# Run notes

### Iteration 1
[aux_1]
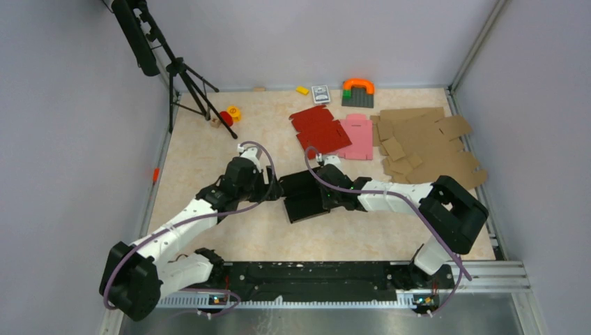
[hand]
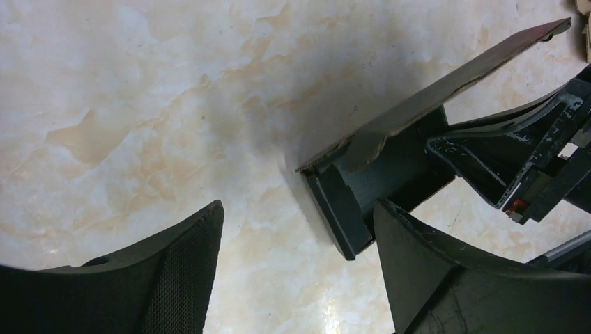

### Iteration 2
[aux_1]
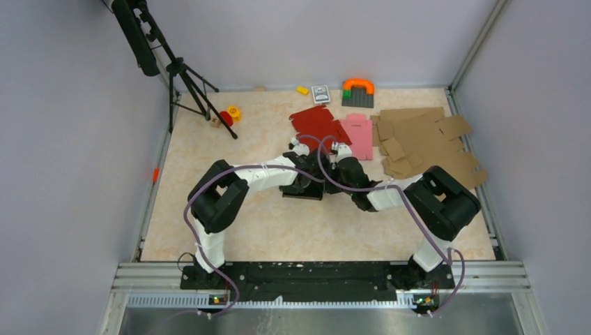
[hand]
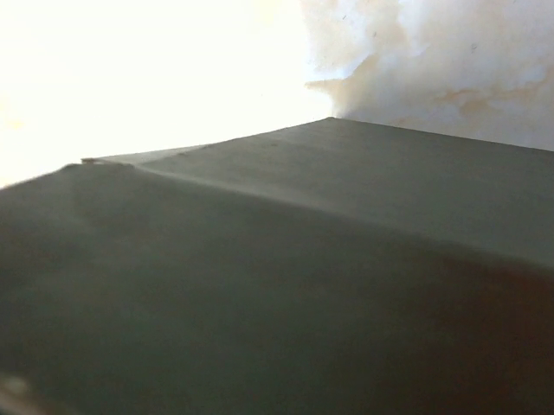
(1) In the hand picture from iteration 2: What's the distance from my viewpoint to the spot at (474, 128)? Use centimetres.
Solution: 11.9cm.
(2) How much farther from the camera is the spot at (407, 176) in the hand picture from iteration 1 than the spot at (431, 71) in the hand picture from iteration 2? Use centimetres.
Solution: 15.9cm.
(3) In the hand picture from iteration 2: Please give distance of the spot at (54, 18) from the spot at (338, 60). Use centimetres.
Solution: 13.7cm.
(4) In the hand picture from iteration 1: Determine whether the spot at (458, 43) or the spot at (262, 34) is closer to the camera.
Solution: The spot at (262, 34).
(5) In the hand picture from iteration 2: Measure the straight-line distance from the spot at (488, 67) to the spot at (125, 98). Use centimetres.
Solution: 15.1cm.
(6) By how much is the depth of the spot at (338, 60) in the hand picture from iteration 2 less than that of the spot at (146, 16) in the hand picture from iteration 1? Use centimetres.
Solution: 5.4cm.
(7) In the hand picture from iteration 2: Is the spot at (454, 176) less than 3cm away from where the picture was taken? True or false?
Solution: False.
